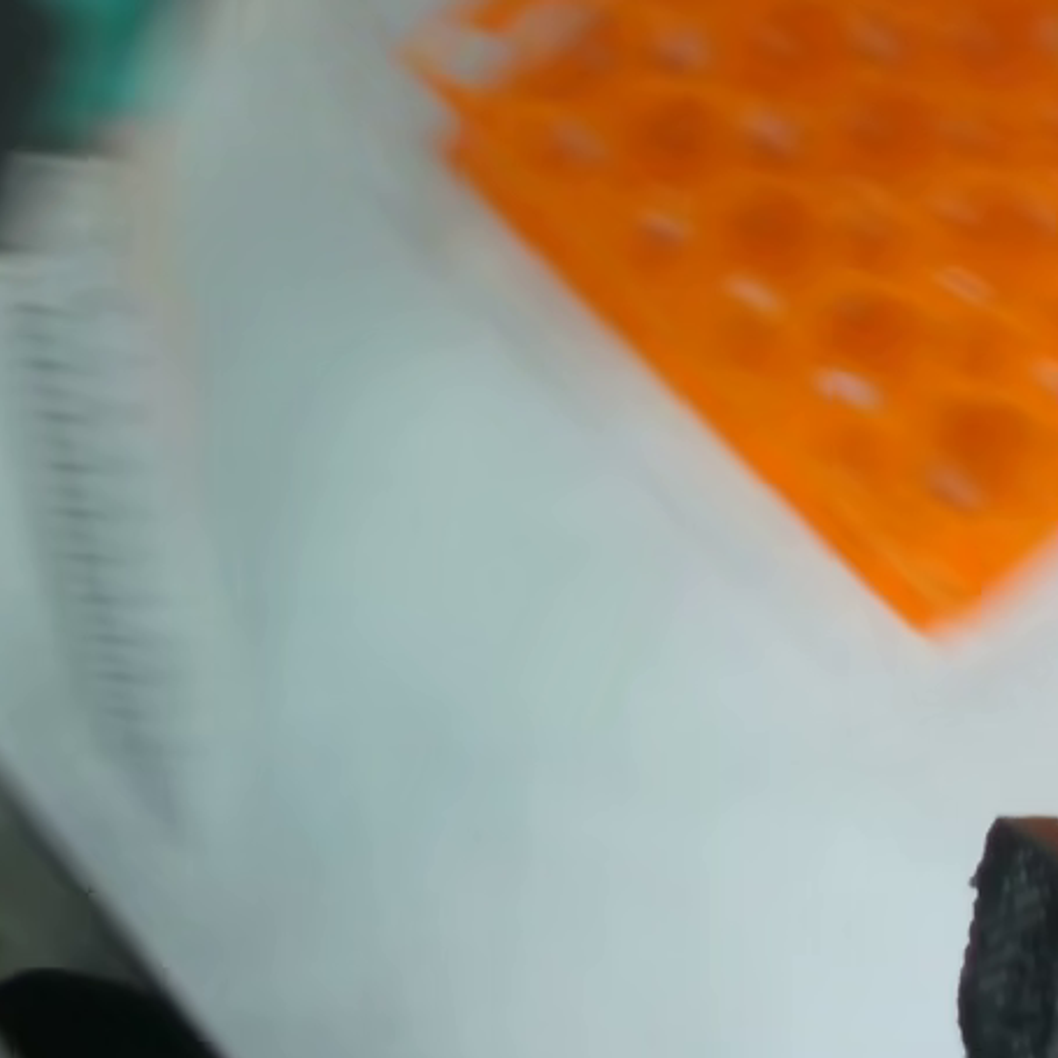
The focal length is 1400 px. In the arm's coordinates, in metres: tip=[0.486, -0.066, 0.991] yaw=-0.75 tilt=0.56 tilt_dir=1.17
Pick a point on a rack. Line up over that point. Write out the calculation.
Rack: at (805, 259)
Spot straight below the gripper: (606, 802)
Gap right in the picture: about 0.054 m
Gap up in the picture: about 0.134 m
Picture right, in the arm's axes = (cos(yaw), sin(yaw)) = (cos(-0.75), sin(-0.75)) = (0.732, -0.682)
Picture up, in the arm's axes = (-sin(yaw), cos(yaw)) = (0.682, 0.732)
Move = gap right * picture right + gap up * picture up = 0.054 * (0.732, -0.682) + 0.134 * (0.682, 0.732) = (0.131, 0.061) m
Goal = tip + move = (0.486, -0.066) + (0.131, 0.061) = (0.617, -0.005) m
Distance to move = sqrt(0.131^2 + 0.061^2) = 0.145 m
Lined up to begin with (within 0.02 m)? 0.145 >= 0.02, so no
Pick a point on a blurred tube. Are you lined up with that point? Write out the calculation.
Blurred tube: at (108, 538)
Spot straight below the gripper: (606, 802)
Gap right in the picture: about -0.137 m
Gap up in the picture: about 0.076 m
Picture right, in the arm's axes = (cos(yaw), sin(yaw)) = (cos(-0.75), sin(-0.75)) = (0.732, -0.682)
Picture up, in the arm's axes = (-sin(yaw), cos(yaw)) = (0.682, 0.732)
Move = gap right * picture right + gap up * picture up = -0.137 * (0.732, -0.682) + 0.076 * (0.682, 0.732) = (-0.048, 0.149) m
Goal = tip + move = (0.486, -0.066) + (-0.048, 0.149) = (0.438, 0.083) m
Distance to move = sqrt((-0.048)^2 + 0.149^2) = 0.157 m
Lined up (within 0.02 m)? 0.157 >= 0.02, so no
